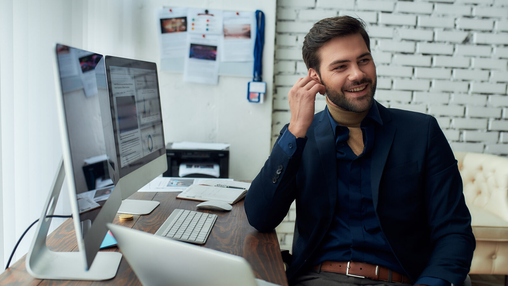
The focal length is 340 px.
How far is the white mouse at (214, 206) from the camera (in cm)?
131.4
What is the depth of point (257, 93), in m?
2.590
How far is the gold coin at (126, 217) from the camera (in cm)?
118.3
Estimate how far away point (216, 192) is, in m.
1.501
